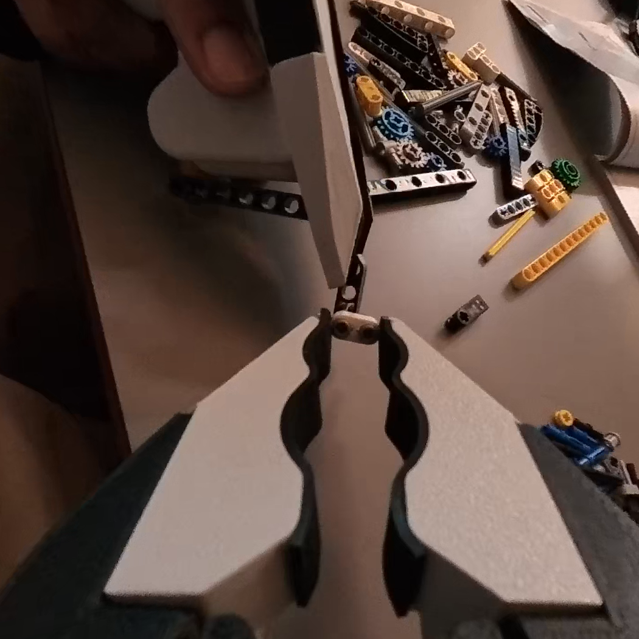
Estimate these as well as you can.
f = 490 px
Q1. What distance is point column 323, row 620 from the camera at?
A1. 13.6 centimeters.

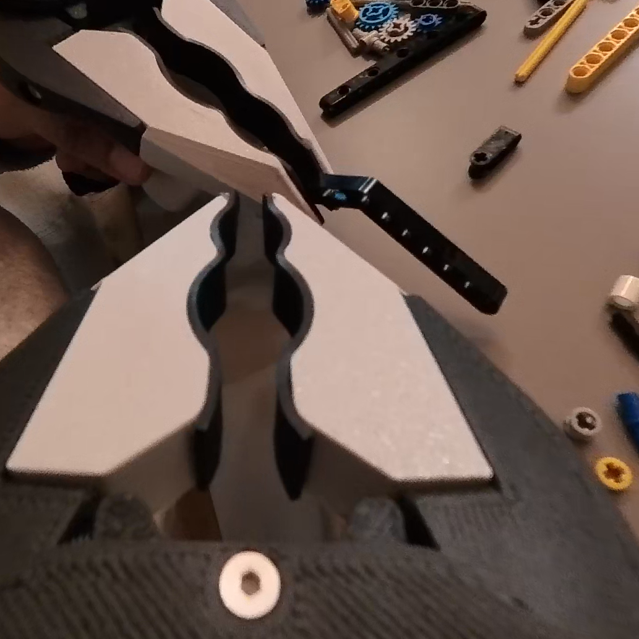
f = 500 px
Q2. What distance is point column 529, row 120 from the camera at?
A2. 20.0 centimeters.

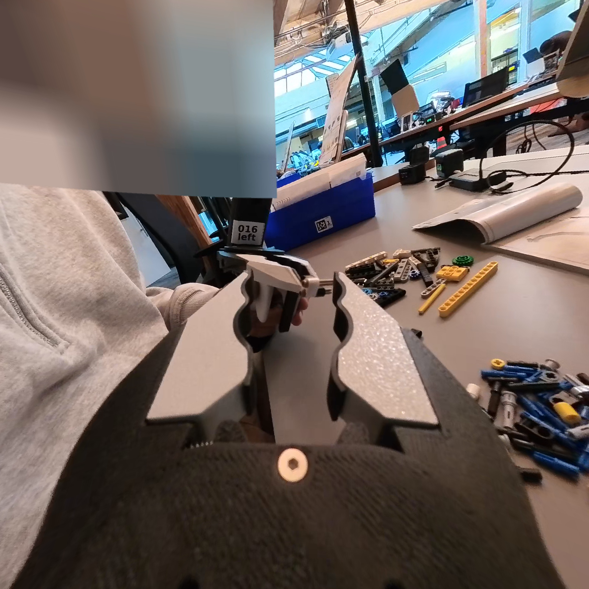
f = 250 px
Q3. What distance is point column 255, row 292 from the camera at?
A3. 23.5 centimeters.

